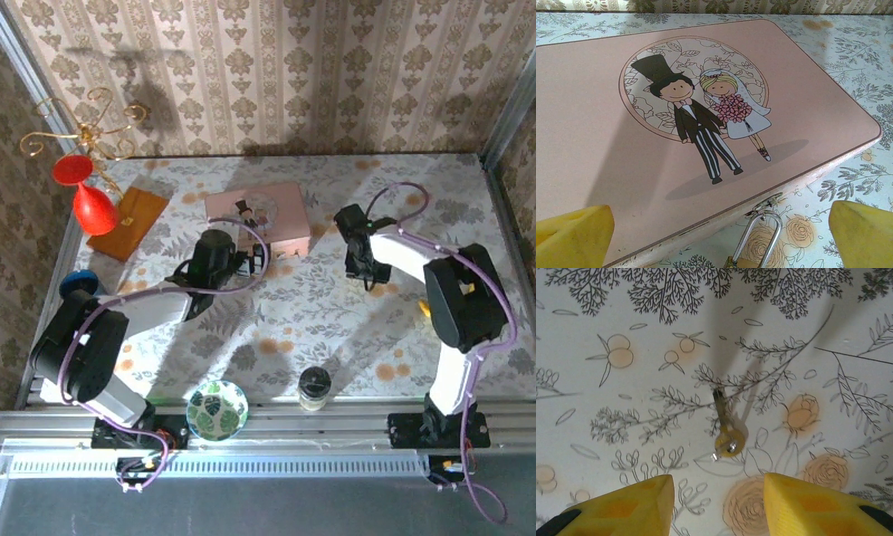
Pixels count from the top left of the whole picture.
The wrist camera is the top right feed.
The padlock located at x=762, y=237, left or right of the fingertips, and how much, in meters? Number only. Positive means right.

0.039

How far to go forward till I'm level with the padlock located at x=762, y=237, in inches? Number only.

2.6

